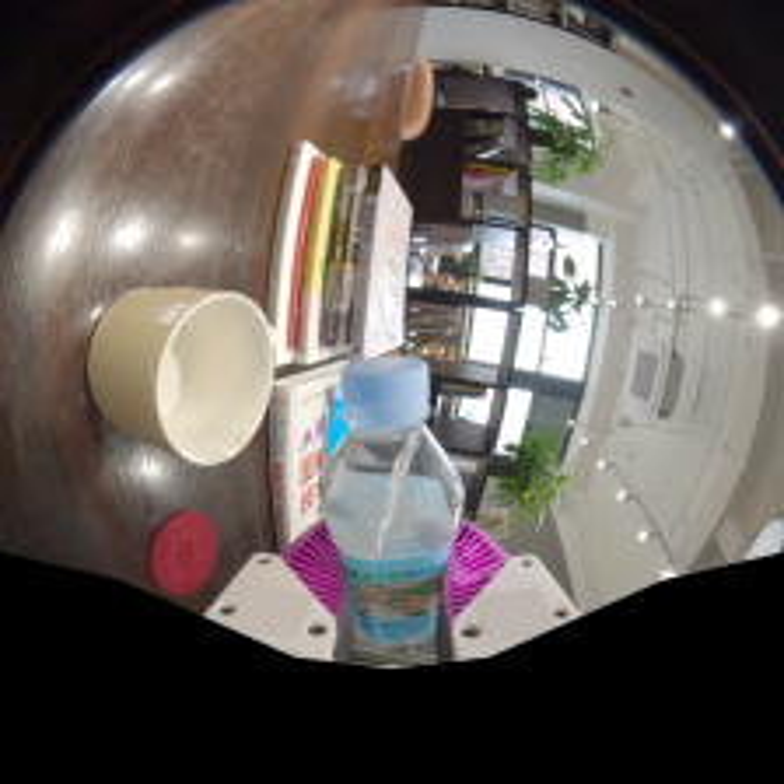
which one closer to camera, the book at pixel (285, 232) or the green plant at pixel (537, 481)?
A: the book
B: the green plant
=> A
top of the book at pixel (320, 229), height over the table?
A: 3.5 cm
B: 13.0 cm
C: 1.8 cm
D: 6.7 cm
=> A
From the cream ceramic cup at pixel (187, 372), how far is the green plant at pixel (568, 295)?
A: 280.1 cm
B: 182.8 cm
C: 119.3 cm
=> B
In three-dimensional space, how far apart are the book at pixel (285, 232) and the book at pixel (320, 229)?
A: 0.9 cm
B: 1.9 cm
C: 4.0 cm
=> C
